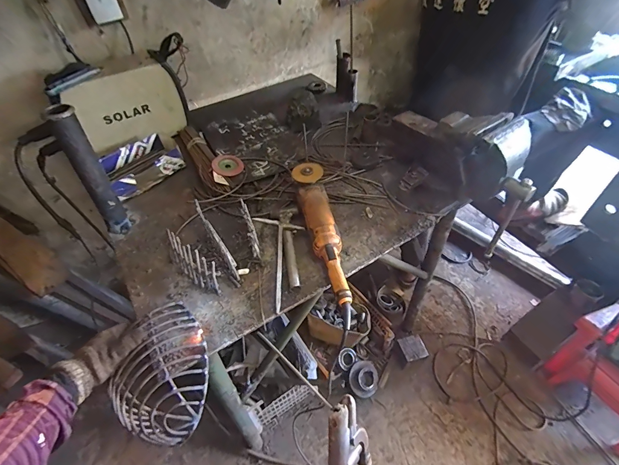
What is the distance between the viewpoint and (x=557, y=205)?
1.337 metres

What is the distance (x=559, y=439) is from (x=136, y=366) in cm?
145.6

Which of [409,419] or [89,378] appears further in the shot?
[409,419]

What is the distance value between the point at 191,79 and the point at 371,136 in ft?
2.266

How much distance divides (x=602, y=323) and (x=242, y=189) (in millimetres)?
1332

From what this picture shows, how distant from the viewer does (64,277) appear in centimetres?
114.4

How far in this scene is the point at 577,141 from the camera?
3.599 ft

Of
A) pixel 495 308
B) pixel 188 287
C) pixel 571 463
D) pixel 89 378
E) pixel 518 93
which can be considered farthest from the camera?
pixel 495 308

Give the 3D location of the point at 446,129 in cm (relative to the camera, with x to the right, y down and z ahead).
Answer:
(30.6, -22.9, 73.4)

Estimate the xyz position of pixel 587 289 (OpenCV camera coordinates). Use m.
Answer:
(1.062, 0.216, 1.257)

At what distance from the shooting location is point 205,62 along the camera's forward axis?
47.05 inches

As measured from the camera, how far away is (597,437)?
1243mm

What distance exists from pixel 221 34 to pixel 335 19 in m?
0.466

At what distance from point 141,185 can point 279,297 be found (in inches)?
20.83

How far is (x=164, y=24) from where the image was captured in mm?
1031

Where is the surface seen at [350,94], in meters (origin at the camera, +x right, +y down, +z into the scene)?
(0.148, -0.500, 1.193)

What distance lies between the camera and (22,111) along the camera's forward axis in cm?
91.7

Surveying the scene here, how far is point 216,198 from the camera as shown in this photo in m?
0.838

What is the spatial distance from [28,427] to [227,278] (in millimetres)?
364

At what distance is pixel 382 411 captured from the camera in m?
1.321

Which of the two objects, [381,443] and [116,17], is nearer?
[116,17]

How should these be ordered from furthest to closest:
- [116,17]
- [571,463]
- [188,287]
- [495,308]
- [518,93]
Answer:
[495,308]
[571,463]
[116,17]
[518,93]
[188,287]

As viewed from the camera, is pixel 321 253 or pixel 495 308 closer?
pixel 321 253
